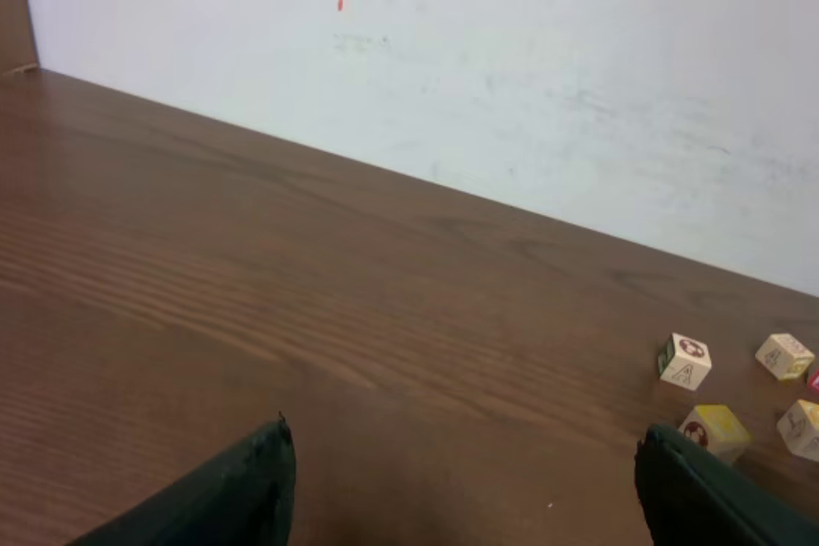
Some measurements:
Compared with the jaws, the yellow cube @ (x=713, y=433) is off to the right.
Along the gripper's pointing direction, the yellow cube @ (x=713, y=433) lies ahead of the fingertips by 17.3cm.
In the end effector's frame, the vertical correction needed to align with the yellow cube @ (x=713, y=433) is 16.4cm down.
